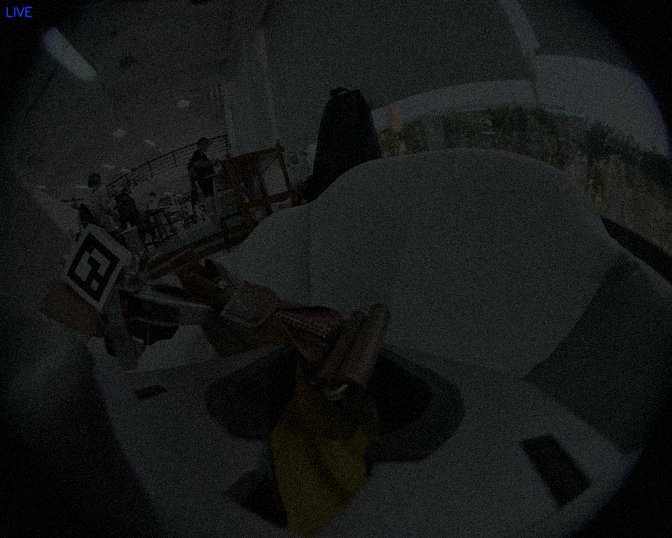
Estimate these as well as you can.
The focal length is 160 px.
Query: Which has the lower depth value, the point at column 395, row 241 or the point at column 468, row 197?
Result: point at column 468, row 197
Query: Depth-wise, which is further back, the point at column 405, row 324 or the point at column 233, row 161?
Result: point at column 233, row 161
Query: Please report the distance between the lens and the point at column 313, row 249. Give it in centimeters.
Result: 32.5
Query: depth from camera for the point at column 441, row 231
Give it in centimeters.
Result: 15.9
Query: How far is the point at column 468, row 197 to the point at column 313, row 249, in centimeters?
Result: 27.3
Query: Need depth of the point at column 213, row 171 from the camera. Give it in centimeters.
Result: 209.3
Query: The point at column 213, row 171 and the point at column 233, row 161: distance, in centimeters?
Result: 257.6
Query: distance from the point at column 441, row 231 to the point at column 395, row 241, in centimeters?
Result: 6.0
